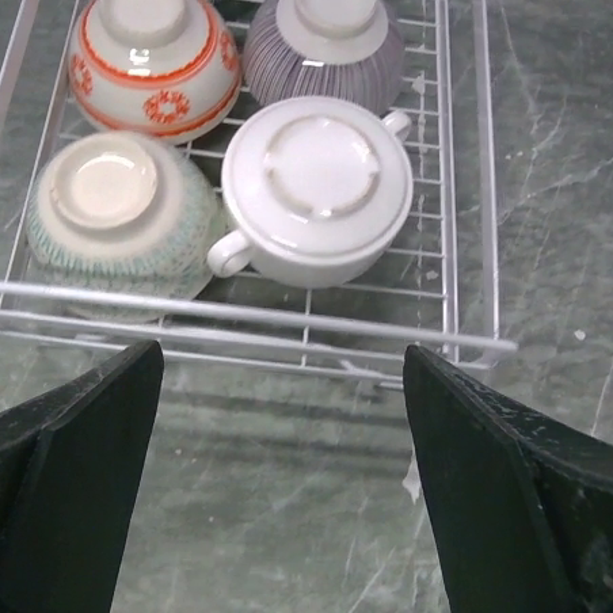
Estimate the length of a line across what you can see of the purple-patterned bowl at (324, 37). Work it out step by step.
True size: about 9.9 cm
Edges: (249, 31), (403, 44)
Size in pixels = sqrt((403 - 249)^2 + (44 - 31)^2) = 155 px
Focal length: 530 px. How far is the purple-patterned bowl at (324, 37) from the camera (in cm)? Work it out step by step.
Distance from the camera = focal length * true size / size in pixels = 530 * 9.9 / 155 = 33.9 cm
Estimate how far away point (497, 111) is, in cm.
42.4
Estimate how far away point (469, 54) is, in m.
0.439
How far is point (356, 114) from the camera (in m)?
0.305
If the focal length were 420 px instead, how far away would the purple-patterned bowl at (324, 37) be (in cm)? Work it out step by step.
Distance from the camera = focal length * true size / size in pixels = 420 * 9.9 / 155 = 26.8 cm
